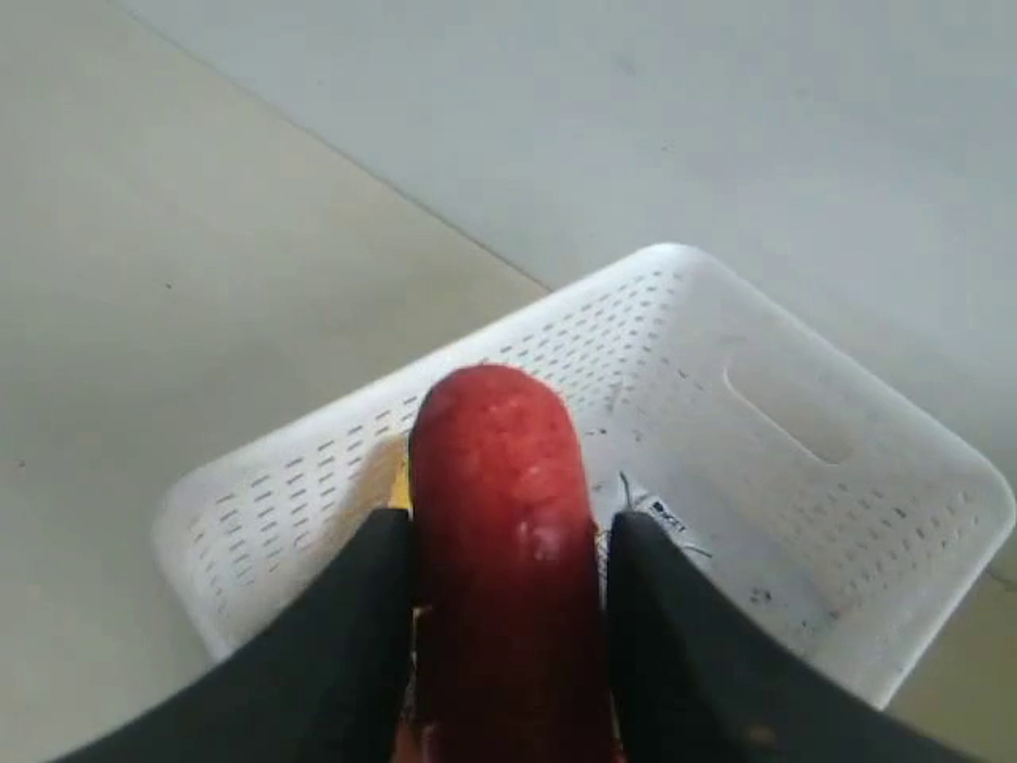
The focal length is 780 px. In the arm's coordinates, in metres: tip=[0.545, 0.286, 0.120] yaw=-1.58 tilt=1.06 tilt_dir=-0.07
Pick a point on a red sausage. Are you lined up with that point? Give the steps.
Red sausage: pixel (507, 509)
Going straight down, the gripper lands at: (516, 569)
Error right in the picture: about -0.005 m
Error up in the picture: about -0.002 m
Picture right, in the arm's axes = (cos(yaw), sin(yaw)) = (cos(-1.58), sin(-1.58)) = (-0.009, -1.000)
Picture up, in the arm's axes = (-sin(yaw), cos(yaw)) = (1.000, -0.009)
Move = error right * picture right + error up * picture up = -0.005 * (-0.009, -1.000) + (-0.002) * (1.000, -0.009) = (-0.002, 0.005) m
Target = tip + move = (0.545, 0.286) + (-0.002, 0.005) = (0.543, 0.291) m
Distance to move = sqrt((-0.002)^2 + 0.005^2) = 0.005 m
Lined up (within 0.02 m)? 0.005 < 0.02, so yes
